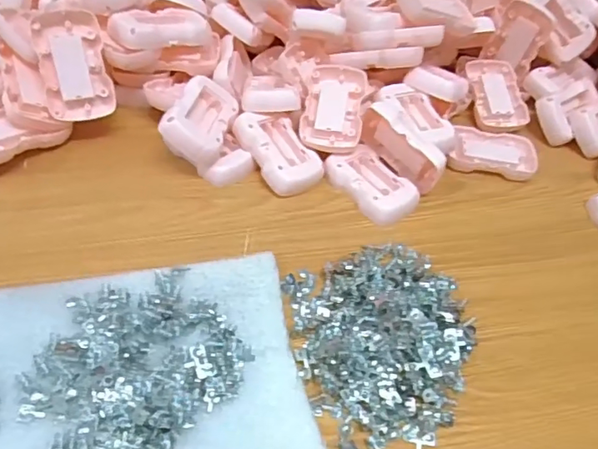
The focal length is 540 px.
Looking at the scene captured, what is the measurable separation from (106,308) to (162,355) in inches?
2.19

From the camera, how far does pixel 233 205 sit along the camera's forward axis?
0.459m

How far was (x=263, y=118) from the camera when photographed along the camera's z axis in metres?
0.487

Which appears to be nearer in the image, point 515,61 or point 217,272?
point 217,272

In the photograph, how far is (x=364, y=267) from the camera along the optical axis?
0.413 metres

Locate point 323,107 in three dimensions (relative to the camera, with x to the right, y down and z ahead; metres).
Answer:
(0.023, -0.109, 0.499)

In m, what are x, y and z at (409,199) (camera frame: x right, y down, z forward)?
(0.097, -0.022, 0.469)

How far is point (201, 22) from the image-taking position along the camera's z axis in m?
0.514

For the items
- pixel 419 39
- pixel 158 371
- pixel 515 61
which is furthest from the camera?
pixel 515 61

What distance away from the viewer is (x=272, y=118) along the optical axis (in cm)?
49.3

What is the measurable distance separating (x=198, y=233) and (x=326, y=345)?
0.145 m

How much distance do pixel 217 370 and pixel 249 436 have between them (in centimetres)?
4.4

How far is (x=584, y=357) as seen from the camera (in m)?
0.393

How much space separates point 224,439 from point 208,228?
17.7 centimetres

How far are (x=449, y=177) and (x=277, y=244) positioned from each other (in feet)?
0.626

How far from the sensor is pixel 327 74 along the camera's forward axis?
0.521 m

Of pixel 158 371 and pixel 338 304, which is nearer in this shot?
pixel 158 371

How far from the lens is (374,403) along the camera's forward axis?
1.119 ft

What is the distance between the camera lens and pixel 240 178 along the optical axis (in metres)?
0.475

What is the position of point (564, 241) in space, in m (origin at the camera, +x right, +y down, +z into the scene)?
(0.237, 0.015, 0.473)

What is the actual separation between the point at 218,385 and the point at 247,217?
0.158 m

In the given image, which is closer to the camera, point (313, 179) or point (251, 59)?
point (313, 179)

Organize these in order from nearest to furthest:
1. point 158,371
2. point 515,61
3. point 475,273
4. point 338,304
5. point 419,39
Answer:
point 158,371 < point 338,304 < point 475,273 < point 419,39 < point 515,61
